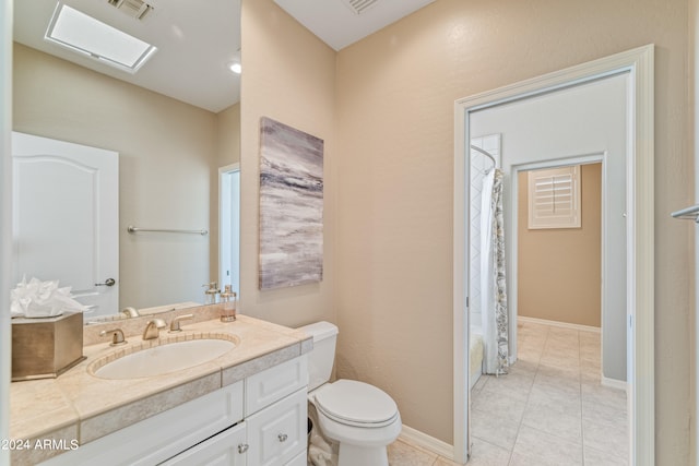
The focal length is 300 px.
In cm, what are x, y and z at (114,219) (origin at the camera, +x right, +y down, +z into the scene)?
(-99, -5, 124)

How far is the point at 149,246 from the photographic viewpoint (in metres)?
1.34

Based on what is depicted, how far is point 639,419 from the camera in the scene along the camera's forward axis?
1.21 meters

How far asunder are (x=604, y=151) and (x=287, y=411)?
3.28 meters

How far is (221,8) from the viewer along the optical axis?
155 centimetres

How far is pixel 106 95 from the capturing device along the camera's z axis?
123 centimetres

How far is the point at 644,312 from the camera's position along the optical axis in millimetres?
1205

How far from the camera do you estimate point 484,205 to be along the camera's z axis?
2.79 meters

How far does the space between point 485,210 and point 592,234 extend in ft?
7.81

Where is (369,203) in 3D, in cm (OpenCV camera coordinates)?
(14, -20, 205)

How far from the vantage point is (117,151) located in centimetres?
126

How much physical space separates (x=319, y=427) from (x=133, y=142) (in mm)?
1703

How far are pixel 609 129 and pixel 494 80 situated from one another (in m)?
1.88

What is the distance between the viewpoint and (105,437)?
2.43ft

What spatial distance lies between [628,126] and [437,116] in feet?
2.87

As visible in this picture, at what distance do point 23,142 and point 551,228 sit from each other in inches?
204

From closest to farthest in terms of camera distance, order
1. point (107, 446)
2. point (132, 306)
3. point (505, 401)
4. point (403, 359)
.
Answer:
point (107, 446) → point (132, 306) → point (403, 359) → point (505, 401)

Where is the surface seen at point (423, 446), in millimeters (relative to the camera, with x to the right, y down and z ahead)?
(446, 1295, 1790)

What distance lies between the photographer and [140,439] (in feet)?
2.63

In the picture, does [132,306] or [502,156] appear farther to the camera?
[502,156]

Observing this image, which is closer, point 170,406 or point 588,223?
point 170,406

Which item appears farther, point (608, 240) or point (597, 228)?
point (597, 228)

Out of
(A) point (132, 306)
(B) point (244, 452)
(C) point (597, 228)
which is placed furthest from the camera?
(C) point (597, 228)
